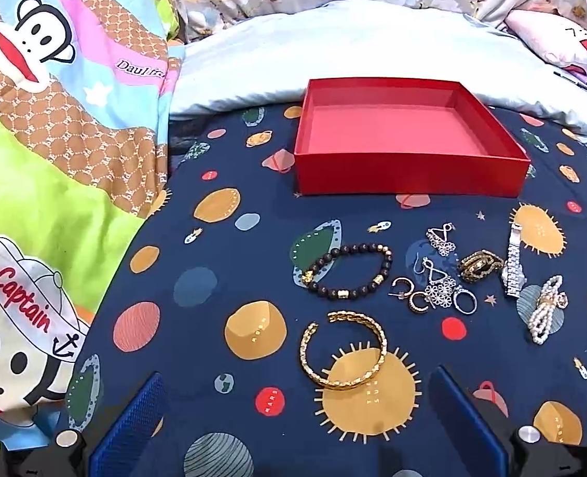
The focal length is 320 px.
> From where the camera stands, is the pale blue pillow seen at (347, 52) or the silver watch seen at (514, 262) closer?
silver watch
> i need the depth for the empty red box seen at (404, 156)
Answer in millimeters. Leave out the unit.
274
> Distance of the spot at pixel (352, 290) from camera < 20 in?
yes
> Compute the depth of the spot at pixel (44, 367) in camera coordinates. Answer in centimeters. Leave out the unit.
23.4
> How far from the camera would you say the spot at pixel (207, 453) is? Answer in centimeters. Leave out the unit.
16.5
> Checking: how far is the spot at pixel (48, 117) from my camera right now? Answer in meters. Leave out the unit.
0.339
